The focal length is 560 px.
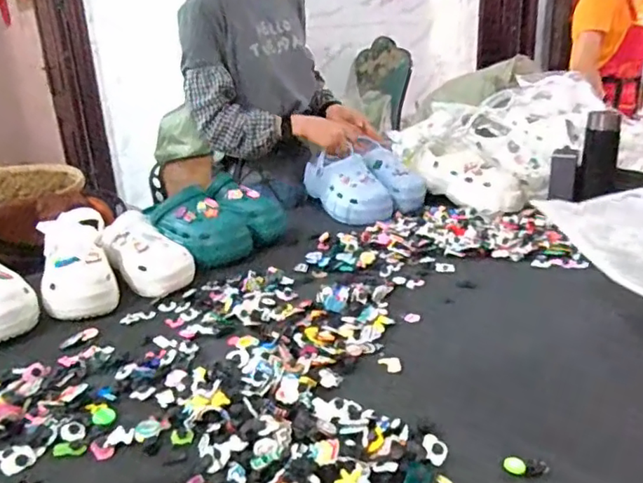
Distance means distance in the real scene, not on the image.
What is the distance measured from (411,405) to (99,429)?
34.4 cm

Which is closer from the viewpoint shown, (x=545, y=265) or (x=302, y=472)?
(x=302, y=472)

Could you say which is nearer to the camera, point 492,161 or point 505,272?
point 505,272

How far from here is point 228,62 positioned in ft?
4.185

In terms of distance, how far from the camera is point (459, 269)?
974mm

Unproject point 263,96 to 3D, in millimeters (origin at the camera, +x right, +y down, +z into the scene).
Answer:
(-139, -345, 1330)

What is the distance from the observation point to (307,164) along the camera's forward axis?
1.379 meters

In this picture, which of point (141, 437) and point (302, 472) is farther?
point (141, 437)

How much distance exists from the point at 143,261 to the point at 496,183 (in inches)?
29.54

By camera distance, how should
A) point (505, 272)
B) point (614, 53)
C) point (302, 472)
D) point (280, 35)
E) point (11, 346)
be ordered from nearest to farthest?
point (302, 472) → point (11, 346) → point (505, 272) → point (280, 35) → point (614, 53)

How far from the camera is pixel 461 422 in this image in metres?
0.605

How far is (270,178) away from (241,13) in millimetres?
381

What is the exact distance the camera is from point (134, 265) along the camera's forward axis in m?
0.890

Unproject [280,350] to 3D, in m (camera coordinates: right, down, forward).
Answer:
(-0.053, 0.139, 0.713)

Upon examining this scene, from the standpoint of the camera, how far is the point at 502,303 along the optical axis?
0.877 metres

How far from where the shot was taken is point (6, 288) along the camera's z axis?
2.594ft

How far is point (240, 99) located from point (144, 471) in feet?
3.114

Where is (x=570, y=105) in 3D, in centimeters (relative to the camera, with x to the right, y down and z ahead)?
(73.0, -39.9, 167.7)

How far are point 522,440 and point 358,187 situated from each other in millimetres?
723

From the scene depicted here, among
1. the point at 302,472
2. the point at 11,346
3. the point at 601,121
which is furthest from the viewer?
the point at 601,121

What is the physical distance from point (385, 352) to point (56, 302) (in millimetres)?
496

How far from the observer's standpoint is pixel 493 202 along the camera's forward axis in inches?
48.35

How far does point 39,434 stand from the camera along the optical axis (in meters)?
0.586
